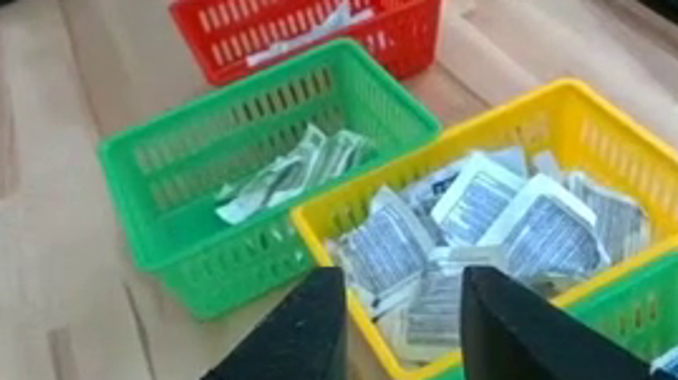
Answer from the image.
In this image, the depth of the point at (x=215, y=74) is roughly 504 millimeters.
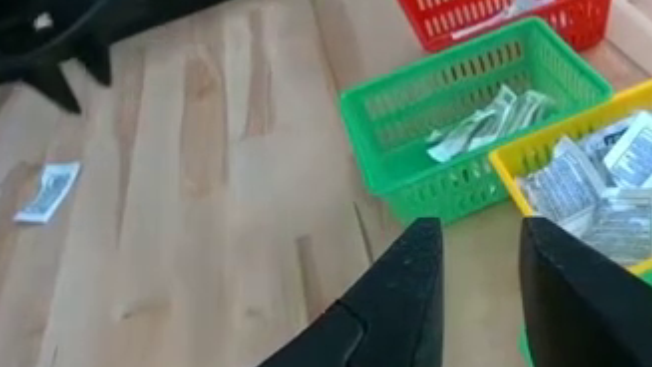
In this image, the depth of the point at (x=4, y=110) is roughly 723 millimeters.
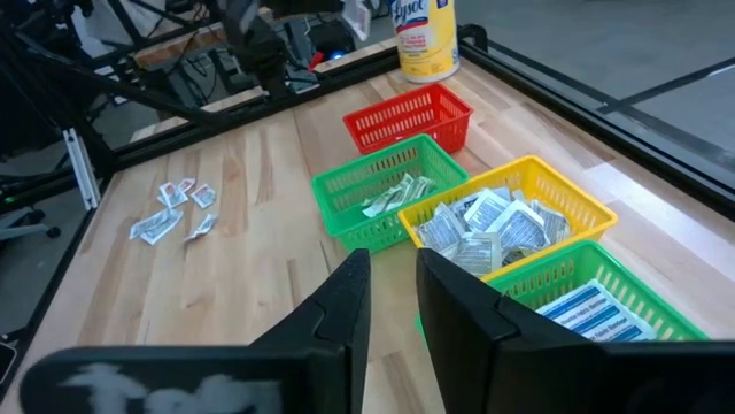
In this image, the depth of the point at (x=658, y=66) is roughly 1912 millimeters.
